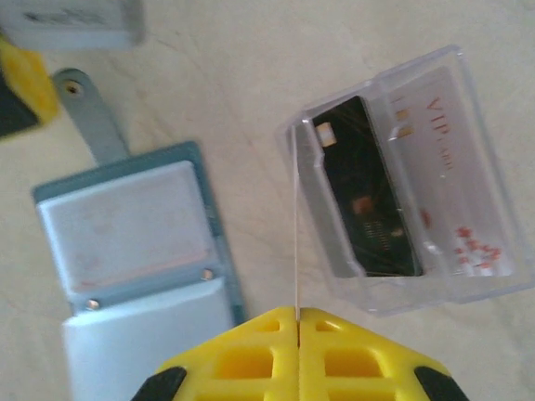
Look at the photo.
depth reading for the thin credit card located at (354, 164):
6.8 in.
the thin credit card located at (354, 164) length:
3.4 in.
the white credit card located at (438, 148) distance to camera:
6.0 in.
